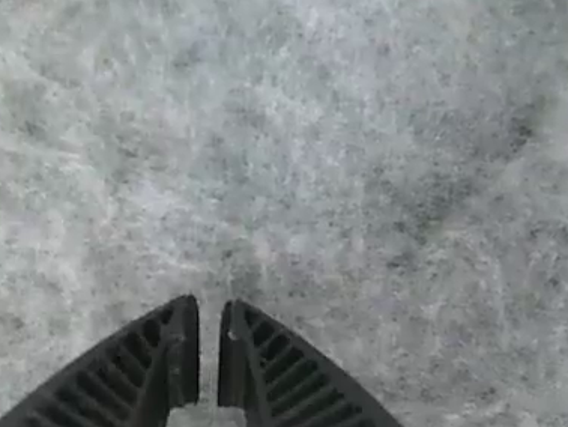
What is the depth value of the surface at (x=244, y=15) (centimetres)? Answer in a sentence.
In this image, the depth of the surface at (x=244, y=15) is roughly 12.9 centimetres.
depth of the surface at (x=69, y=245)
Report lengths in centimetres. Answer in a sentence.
The camera is separated from the surface at (x=69, y=245) by 12.4 centimetres.
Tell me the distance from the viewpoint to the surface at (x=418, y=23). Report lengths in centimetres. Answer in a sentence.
The surface at (x=418, y=23) sits 13.5 centimetres from the camera.
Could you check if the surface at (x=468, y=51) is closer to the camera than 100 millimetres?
nope
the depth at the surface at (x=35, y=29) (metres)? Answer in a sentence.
Relative to the camera, the surface at (x=35, y=29) sits at a depth of 0.123 metres.
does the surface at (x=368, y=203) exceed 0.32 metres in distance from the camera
nope
